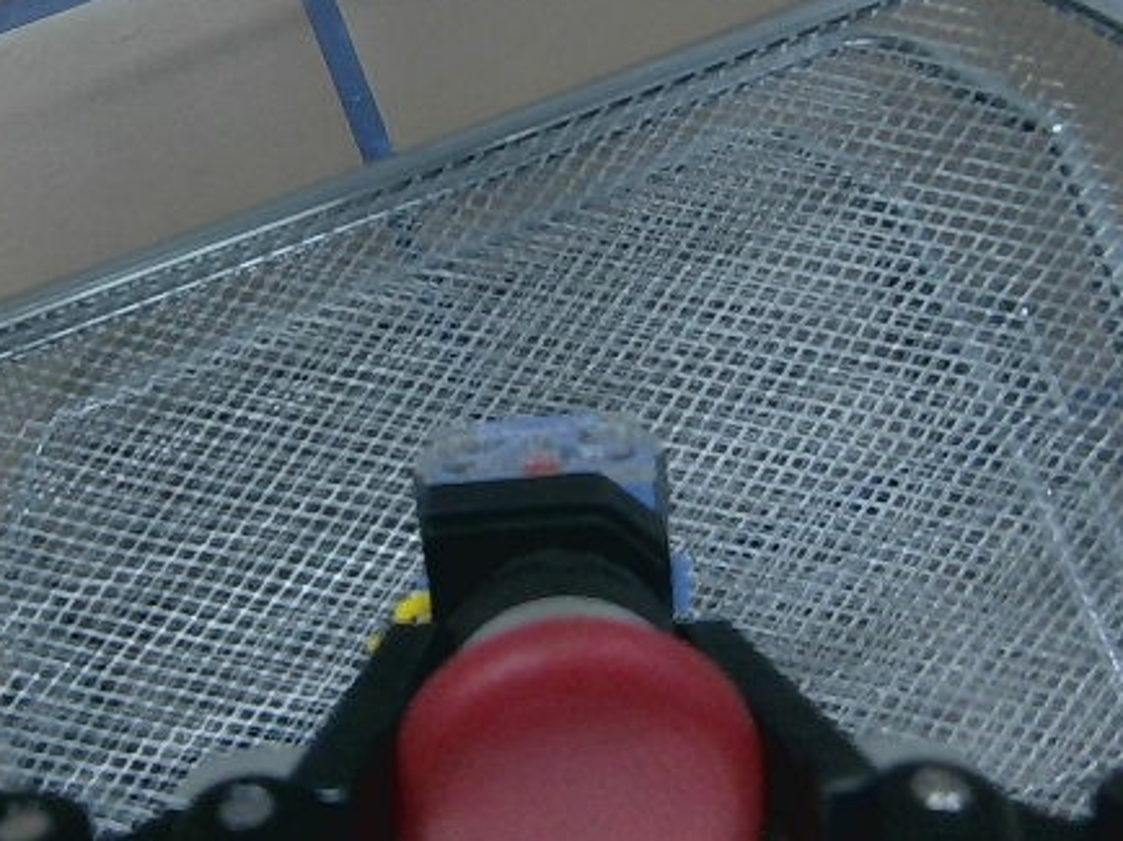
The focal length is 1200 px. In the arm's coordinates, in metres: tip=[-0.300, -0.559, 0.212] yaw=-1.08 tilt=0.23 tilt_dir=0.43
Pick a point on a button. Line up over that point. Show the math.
Button: pixel (578, 736)
Where the gripper would land: (556, 684)
Gap right in the image ≈ -0.001 m
Gap up in the image ≈ 0.005 m, ignoring height (the point only appears below the landing spot because of the viewpoint)
Image right, in the arm's axes = (cos(yaw), sin(yaw)) = (cos(-1.08), sin(-1.08)) = (0.471, -0.882)
Image up, in the arm's axes = (-sin(yaw), cos(yaw)) = (0.882, 0.471)
Move = gap right * image right + gap up * image up = -0.001 * (0.471, -0.882) + 0.005 * (0.882, 0.471) = (0.004, 0.003) m
Goal = tip + move = (-0.300, -0.559) + (0.004, 0.003) = (-0.296, -0.556) m
Distance to move = sqrt(0.004^2 + 0.003^2) = 0.005 m
Lined up before the move (within 0.02 m)? 0.005 < 0.02, so yes
